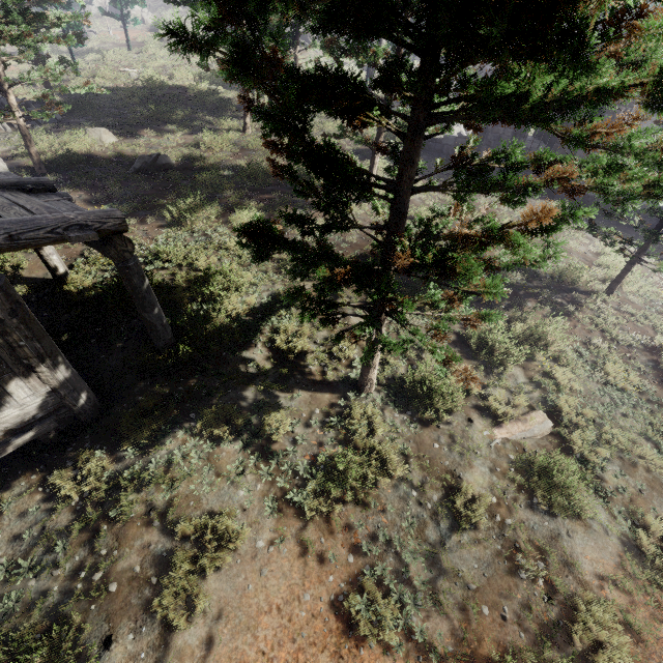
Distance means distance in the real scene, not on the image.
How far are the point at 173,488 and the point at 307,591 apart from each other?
2.71m

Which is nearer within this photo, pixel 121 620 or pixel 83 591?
pixel 121 620

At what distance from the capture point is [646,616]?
17.1 ft

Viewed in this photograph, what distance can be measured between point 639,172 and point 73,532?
9.55 m

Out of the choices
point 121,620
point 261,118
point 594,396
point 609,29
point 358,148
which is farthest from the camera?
point 358,148

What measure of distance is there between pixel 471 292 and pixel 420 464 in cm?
378

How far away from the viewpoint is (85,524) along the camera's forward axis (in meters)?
5.38

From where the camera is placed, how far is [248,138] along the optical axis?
64.1ft

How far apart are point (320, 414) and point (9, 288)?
571 centimetres

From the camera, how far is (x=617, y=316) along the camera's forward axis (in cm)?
1145

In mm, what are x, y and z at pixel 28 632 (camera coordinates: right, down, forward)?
(-3970, 3943, 4344)

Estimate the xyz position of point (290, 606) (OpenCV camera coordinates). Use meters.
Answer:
(-0.61, 4.07, 4.91)

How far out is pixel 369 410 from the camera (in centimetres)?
732

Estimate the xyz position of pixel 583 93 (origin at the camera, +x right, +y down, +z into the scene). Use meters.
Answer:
(2.55, -2.40, 3.35)

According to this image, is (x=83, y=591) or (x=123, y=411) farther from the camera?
(x=123, y=411)

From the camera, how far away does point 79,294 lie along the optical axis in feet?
29.2

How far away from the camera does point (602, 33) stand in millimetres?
1718

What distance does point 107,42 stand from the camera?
37406mm

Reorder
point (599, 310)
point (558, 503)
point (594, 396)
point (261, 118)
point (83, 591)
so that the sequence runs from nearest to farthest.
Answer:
point (261, 118), point (83, 591), point (558, 503), point (594, 396), point (599, 310)

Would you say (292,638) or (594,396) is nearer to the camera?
(292,638)

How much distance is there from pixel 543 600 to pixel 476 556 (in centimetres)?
106

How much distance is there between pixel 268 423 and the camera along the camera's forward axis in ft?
22.6

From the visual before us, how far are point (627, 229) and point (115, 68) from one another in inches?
1486
